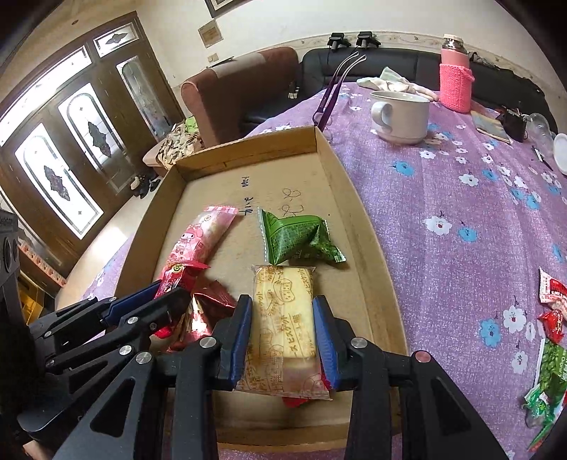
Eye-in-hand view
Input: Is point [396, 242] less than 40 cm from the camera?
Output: Yes
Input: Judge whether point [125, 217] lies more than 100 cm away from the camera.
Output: Yes
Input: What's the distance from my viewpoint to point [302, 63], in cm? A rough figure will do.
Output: Around 118 cm.
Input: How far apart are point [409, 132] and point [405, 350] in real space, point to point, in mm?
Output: Looks like 256 mm.
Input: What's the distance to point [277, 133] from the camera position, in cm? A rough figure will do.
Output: The depth is 25 cm.
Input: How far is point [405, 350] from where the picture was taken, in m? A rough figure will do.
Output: Point [405, 350] sits about 0.08 m away.
